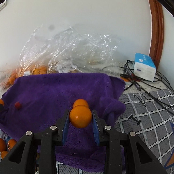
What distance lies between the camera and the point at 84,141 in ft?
0.40

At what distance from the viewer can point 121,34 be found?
11.56 inches

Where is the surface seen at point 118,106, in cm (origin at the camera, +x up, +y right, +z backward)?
(-3.2, 5.4, -13.0)

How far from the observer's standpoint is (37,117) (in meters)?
0.16

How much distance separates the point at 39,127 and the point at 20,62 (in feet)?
1.07

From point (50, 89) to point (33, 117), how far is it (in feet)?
0.32

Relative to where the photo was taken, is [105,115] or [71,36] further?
[71,36]

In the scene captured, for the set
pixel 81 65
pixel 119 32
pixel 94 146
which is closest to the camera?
pixel 94 146

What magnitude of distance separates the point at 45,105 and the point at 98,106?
0.13 meters

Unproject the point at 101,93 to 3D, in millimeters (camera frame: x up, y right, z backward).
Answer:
(-15, 33, -188)

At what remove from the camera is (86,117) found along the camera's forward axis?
0.318ft

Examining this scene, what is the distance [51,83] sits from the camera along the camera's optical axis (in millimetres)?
239

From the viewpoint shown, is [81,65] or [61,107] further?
[81,65]

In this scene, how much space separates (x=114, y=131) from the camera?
6.9cm

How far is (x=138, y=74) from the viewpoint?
0.835ft

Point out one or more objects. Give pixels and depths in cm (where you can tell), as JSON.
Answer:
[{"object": "blue-white tissue pack", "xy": [144, 66], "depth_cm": 22.9}, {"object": "small orange", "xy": [80, 102]}, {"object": "smooth orange fruit", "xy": [80, 116], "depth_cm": 9.6}, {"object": "towel", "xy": [52, 93], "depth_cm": 21.5}, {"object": "small red fruit", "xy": [18, 105], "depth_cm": 16.8}]

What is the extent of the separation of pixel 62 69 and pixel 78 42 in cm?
10.8

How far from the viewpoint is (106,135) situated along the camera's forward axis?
0.227ft
